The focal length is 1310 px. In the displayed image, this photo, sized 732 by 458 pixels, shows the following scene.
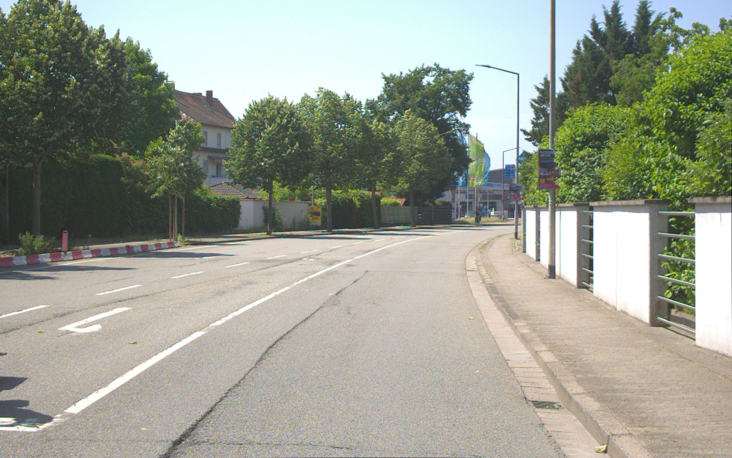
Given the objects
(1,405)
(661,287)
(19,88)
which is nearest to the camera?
(1,405)

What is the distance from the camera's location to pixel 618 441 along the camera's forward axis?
8771 millimetres

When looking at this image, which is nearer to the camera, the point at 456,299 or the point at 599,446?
the point at 599,446

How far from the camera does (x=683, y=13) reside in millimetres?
73556

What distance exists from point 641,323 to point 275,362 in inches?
234

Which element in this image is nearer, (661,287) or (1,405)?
(1,405)

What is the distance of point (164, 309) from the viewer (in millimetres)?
19202

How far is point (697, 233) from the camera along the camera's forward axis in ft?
54.9

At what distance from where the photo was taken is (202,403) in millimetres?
10248

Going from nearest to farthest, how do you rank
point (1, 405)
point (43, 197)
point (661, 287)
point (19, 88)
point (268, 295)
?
1. point (1, 405)
2. point (661, 287)
3. point (268, 295)
4. point (19, 88)
5. point (43, 197)

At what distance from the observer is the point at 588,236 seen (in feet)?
79.2

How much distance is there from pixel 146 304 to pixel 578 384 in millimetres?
10000

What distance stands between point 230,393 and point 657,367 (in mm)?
4147

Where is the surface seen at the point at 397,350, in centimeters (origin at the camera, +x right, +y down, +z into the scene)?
(37, 138, 1436)

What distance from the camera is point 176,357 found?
43.9 ft

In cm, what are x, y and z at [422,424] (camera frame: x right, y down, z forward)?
(44, 147, 966)

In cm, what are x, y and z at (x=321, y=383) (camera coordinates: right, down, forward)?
(-37, 141, 1167)

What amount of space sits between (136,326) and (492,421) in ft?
25.2

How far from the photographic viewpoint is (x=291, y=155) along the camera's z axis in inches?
2617

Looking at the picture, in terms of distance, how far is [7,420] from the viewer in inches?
367

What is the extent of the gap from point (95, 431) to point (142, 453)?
900 millimetres

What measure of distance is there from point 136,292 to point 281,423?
13.9 m

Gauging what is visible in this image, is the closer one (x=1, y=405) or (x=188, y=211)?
(x=1, y=405)
